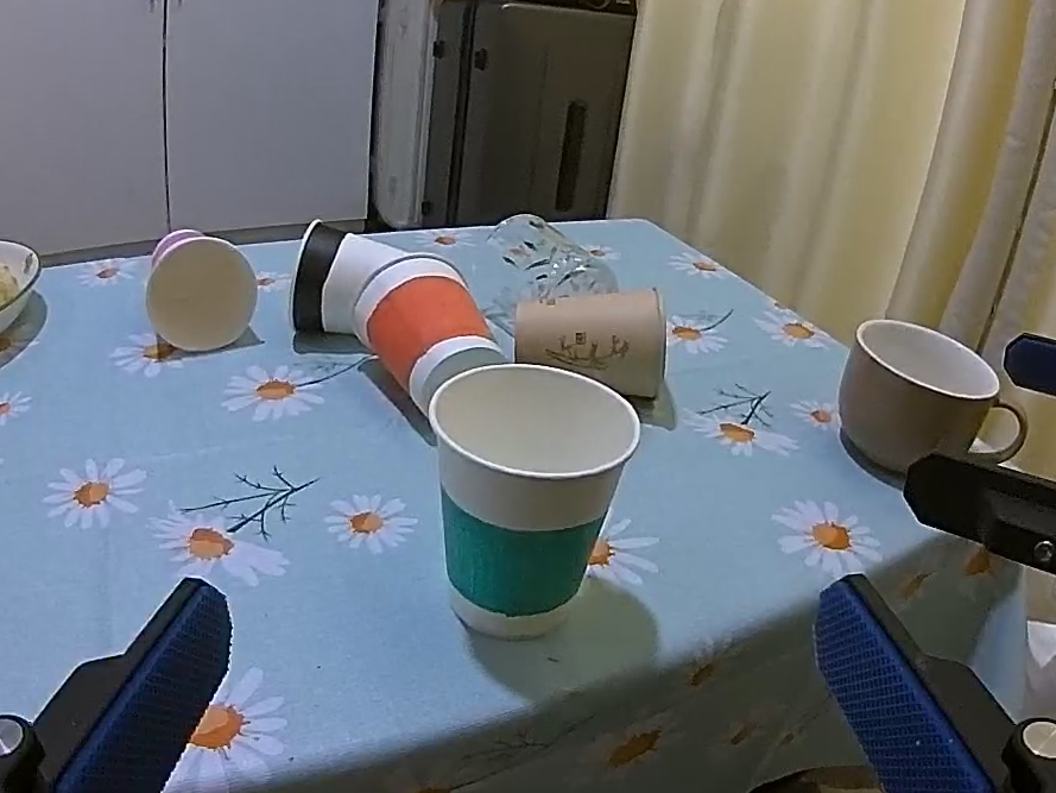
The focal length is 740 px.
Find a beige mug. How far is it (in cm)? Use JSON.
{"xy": [923, 392], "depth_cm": 37.1}
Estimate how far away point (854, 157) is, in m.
1.044
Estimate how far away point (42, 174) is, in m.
1.355
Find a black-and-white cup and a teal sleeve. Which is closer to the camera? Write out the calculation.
Black-and-white cup: at (335, 277), depth: about 44.8 cm
Teal sleeve: at (520, 566), depth: about 25.9 cm
Depths: 25.9 < 44.8
Closer to the camera: teal sleeve
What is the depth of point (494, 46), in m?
1.229
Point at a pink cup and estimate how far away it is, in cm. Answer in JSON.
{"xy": [201, 291], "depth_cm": 43.5}
